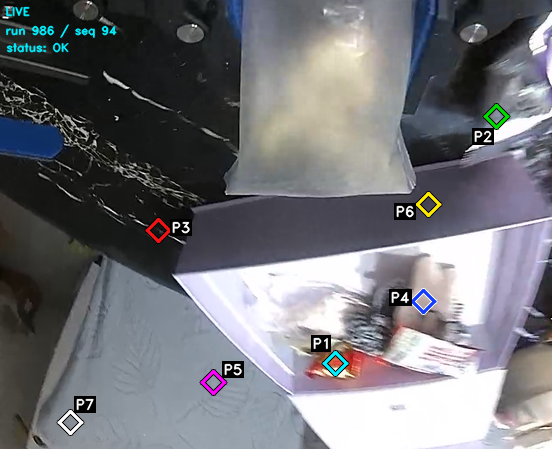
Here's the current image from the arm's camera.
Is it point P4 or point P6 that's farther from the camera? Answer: point P4
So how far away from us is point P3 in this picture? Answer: approximately 0.283 m
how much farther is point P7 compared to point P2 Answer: approximately 0.284 m
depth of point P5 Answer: approximately 0.545 m
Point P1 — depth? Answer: approximately 0.321 m
